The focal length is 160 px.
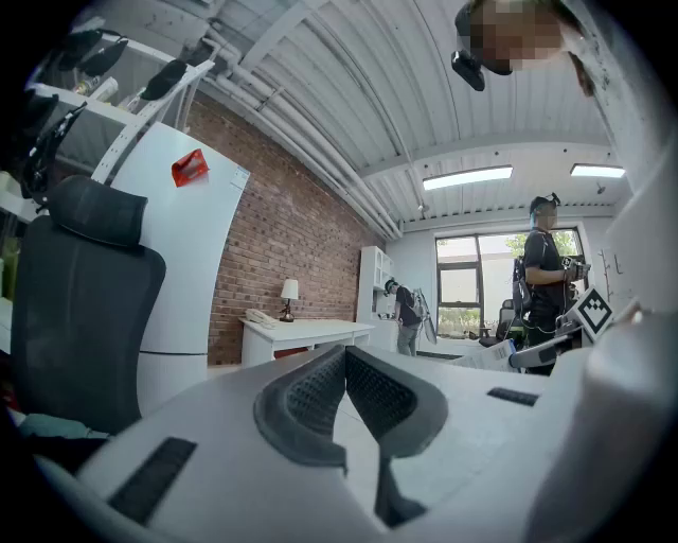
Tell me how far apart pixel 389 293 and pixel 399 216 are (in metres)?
1.861

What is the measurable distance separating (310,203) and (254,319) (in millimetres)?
1414

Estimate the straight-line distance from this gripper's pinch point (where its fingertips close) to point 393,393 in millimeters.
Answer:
58

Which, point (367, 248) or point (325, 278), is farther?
point (367, 248)

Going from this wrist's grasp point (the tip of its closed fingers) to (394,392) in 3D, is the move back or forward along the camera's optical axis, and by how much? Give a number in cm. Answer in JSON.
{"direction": "back", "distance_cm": 5.7}

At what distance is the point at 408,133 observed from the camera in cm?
146.3

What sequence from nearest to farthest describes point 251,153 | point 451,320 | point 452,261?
point 251,153
point 451,320
point 452,261

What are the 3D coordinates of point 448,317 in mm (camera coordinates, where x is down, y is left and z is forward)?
(998, -2255, 2927)

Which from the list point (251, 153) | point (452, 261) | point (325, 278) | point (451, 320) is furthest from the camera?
point (452, 261)

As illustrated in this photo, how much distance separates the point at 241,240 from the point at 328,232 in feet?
3.737

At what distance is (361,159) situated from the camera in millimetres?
1982

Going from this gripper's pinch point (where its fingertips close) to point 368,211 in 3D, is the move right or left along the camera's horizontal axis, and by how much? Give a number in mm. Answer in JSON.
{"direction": "right", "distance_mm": 470}

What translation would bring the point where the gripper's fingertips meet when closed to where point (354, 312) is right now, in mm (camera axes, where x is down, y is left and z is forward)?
(619, -202, 2383)

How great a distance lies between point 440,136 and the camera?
54.57 inches

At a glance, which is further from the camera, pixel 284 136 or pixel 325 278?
pixel 325 278

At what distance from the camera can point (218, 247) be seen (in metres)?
0.551

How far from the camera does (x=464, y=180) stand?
1536mm

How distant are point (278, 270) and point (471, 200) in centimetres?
342.6

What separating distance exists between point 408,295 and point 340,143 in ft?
7.410

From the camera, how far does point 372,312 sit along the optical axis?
236.5cm

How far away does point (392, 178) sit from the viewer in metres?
2.278

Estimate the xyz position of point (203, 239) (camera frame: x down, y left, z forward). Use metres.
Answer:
(-0.119, 0.528, 0.500)

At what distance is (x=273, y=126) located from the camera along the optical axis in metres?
1.147

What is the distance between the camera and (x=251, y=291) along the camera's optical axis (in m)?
1.226

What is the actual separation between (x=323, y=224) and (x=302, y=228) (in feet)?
1.215

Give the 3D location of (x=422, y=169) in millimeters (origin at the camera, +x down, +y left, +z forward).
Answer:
(-1450, -1160, 1931)
